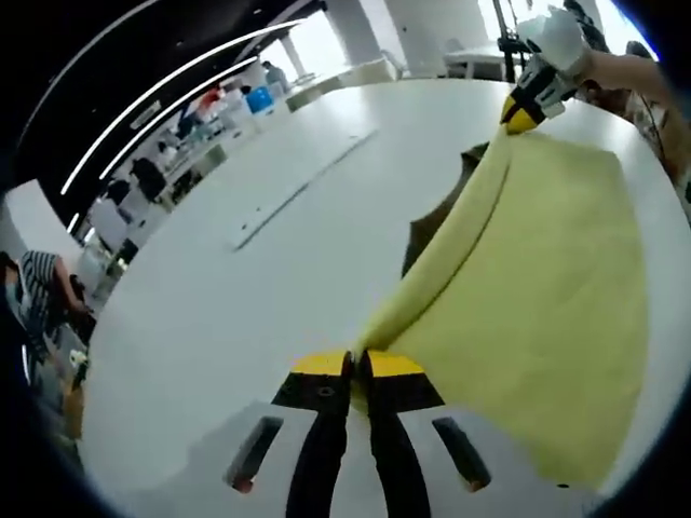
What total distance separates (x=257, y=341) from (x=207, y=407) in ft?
0.272

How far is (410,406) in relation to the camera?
0.210 feet

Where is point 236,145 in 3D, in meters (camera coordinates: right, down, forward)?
(-1.089, -1.014, 1.732)

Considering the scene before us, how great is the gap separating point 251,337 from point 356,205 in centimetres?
15.8

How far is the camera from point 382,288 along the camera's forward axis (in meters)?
0.158

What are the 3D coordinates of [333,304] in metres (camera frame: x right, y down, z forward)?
(-0.016, 0.036, 0.163)

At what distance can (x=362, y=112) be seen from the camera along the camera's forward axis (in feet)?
1.444

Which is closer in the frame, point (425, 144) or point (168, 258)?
point (425, 144)

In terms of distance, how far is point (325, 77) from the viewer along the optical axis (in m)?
2.360

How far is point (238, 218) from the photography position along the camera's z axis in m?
0.305

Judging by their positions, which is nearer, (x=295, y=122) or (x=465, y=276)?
(x=465, y=276)

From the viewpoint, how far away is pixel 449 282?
14.1cm

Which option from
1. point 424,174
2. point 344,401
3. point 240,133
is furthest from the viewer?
point 240,133

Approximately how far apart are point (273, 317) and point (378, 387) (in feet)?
0.398

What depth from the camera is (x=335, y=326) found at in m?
0.151

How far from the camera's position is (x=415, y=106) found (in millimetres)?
379

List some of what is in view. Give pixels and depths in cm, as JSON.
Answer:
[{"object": "yellow garment", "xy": [540, 291], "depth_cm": 10.9}, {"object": "white bench", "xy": [259, 281], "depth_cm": 20.4}]

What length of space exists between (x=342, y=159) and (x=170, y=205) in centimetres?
207.7
